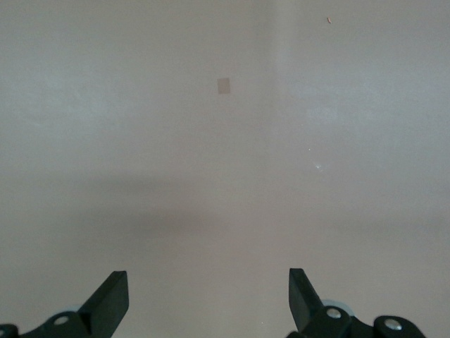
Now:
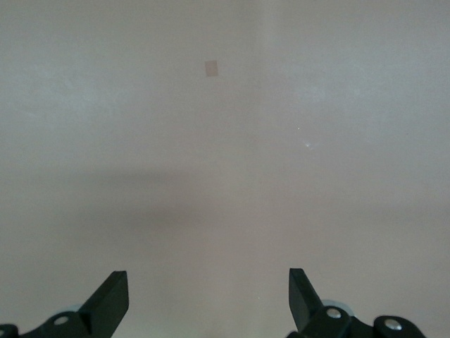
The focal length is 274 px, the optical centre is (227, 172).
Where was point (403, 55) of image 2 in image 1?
[416, 81]
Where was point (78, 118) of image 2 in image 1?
[85, 129]
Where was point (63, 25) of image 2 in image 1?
[76, 36]
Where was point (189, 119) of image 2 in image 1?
[198, 136]
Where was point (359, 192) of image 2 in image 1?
[369, 217]
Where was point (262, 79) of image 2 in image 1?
[274, 99]
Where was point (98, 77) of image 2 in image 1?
[108, 90]
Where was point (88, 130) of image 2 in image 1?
[94, 142]
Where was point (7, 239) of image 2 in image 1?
[2, 251]
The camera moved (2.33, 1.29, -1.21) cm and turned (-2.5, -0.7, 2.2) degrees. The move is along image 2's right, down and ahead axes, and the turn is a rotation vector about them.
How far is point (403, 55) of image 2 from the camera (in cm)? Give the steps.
In image 1: (416, 81)
Lens distortion: small
Corrected for the turn = (416, 81) rotated by (2.5, 0.7, -2.2) degrees = (420, 59)
Disparity in x = 420 - 403 = 17 px
Pixels from centre = 420 - 227 = 193 px
Depth = (focal length * move right - pixels from centre * move ahead) / disparity = (274 * 2.33 - 193 * (-1.21)) / 17 = (638.42 - (-233.53)) / 17 = 871.95 / 17 = 51.3 cm
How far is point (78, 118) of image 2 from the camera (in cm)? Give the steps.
In image 1: (85, 129)
Lens distortion: small
Corrected for the turn = (85, 129) rotated by (2.5, 0.7, -2.2) degrees = (86, 122)
Disparity in x = 86 - 78 = 8 px, too small to triangulate
Estimated depth ≈ 56.8 cm
